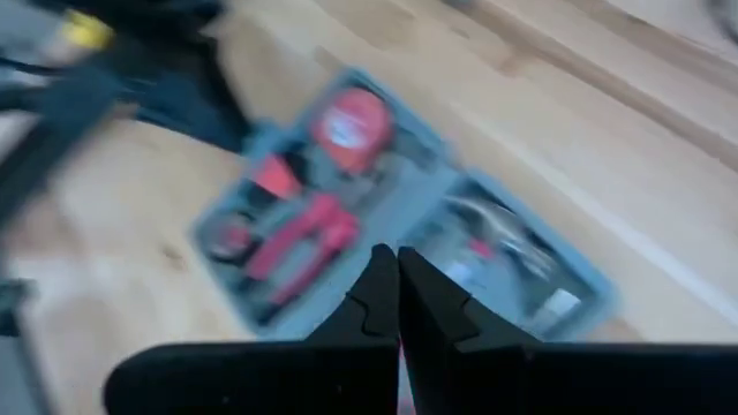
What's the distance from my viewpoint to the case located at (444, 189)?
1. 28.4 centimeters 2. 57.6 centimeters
1
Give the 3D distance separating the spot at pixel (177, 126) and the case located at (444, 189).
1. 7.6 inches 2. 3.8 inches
1
